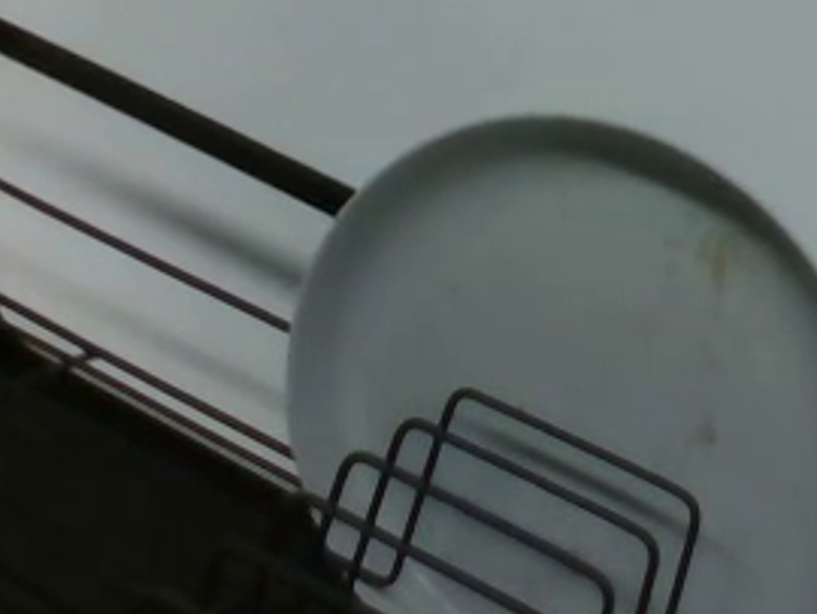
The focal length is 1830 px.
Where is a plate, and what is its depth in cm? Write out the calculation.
Pixel: (555, 264)
Opposite edges: (372, 603), (800, 251)
Apparent size = √((800 − 372)² + (603 − 251)²) = 554 px
Real size ≈ 17.3 cm
Depth = focal length × real size ÷ apparent size = 1830 × 17.3 ÷ 554 = 57.1 cm
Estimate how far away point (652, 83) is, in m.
0.618
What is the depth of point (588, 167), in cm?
53.9
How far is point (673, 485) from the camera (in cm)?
54.2
